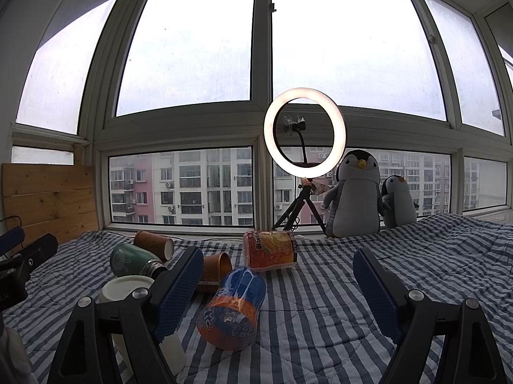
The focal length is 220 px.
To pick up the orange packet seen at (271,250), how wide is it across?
Best guess: 73 millimetres.

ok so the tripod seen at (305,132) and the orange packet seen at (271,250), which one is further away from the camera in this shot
I'd go with the tripod.

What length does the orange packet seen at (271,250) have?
104 millimetres.

